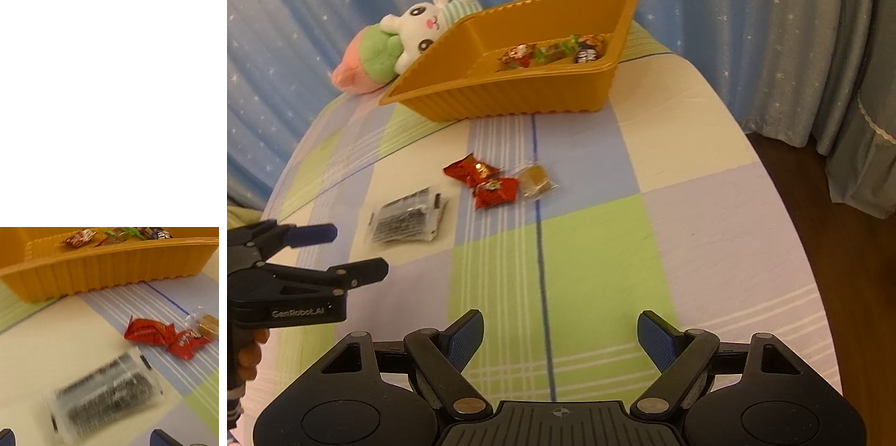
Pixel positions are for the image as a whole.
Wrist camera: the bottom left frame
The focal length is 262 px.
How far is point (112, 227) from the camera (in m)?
0.366
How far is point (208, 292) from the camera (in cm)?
26.5
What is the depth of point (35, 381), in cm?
22.9
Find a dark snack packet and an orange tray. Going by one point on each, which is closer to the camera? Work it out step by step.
Dark snack packet: at (105, 399), depth ≈ 18.8 cm
Orange tray: at (100, 271), depth ≈ 25.3 cm
Compare the depths: 18.8 < 25.3
Closer: dark snack packet
